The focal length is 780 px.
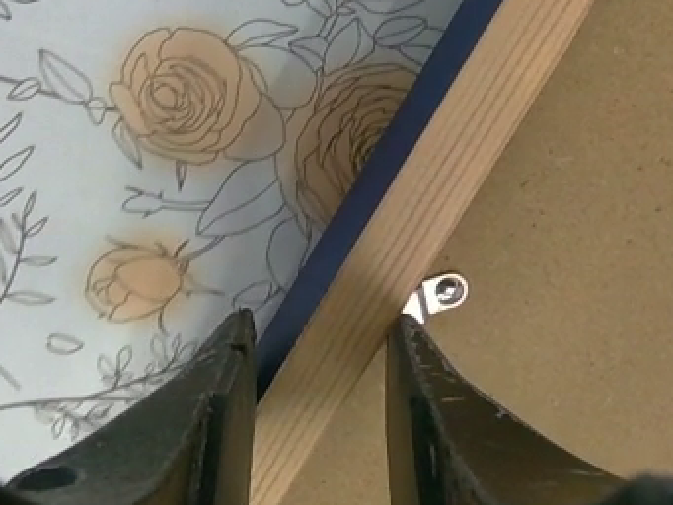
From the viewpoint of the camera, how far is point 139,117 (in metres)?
0.15

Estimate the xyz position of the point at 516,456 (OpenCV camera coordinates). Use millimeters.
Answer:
(19, 22, 82)

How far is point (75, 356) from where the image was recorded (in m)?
0.16

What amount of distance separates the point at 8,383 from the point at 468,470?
0.386ft

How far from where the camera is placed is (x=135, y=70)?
0.15m

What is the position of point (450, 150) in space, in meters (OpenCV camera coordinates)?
(0.021, -0.018, 0.139)

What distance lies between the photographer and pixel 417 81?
0.510 ft

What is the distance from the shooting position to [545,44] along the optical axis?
136 mm

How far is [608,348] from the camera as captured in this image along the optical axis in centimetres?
17.8

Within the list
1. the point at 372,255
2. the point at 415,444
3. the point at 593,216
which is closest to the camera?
the point at 415,444

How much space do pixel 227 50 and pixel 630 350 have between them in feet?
0.37

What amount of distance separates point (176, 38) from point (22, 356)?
0.238 feet

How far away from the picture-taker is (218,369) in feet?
0.37

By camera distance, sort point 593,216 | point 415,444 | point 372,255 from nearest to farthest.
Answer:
point 415,444 → point 372,255 → point 593,216

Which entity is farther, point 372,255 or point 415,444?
point 372,255

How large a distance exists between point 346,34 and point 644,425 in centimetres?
11.7

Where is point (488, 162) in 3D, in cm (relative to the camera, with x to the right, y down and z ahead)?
(2.8, -1.6, 14.1)

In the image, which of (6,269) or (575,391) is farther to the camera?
(575,391)

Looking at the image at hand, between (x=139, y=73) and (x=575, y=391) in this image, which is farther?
(x=575, y=391)

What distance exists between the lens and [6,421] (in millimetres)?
163

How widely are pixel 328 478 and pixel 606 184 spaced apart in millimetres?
89

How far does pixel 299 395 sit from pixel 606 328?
7.5 cm

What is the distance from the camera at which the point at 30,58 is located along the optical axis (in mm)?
143
